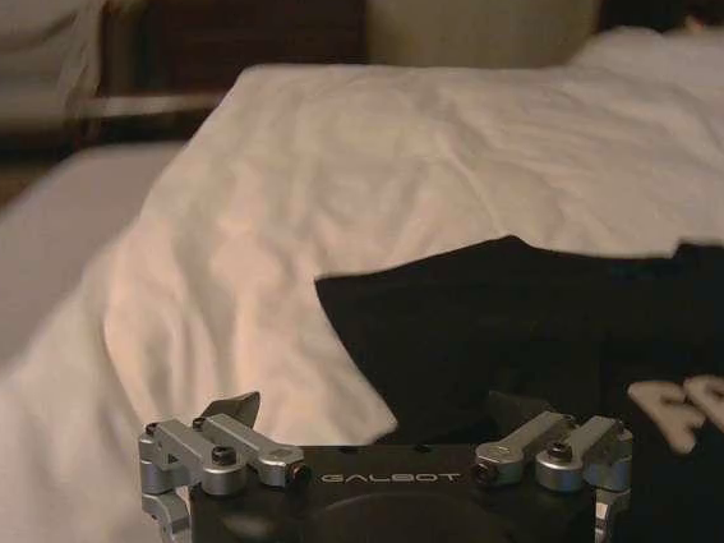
Input: What's the straight distance from the surface at (x=418, y=295) over to the surface at (x=370, y=122) (centimeters)? Return JSON.
Output: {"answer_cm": 55.8}
Input: How far does the surface at (x=370, y=122) lie from the point of view of this shot (centimeters)? Return JSON.
Output: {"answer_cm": 86.9}
Input: Give me the direct distance from the surface at (x=234, y=153) to the surface at (x=167, y=216). Give it in centimeters. Return JSON.
Output: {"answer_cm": 24.9}
Input: Tell me how far it is between the surface at (x=365, y=27) and the surface at (x=502, y=248). Give it in centimeters. Return JSON.
Output: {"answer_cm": 265.1}
Input: For this image, determine the depth of the surface at (x=167, y=216). Give it in centimeters. Return JSON.
Output: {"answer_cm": 52.6}
Input: I'd like the distance from the camera to the surface at (x=365, y=27). Give it in centimeters. Return JSON.
Output: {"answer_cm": 275.1}
Input: Checking: how far is the surface at (x=418, y=295) from my camera right now (centimeters)? Return JSON.
Output: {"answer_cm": 38.3}
Input: Find the distance between the surface at (x=502, y=248) and the camera. Give it in centimeters. Return JSON.
Output: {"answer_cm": 43.9}
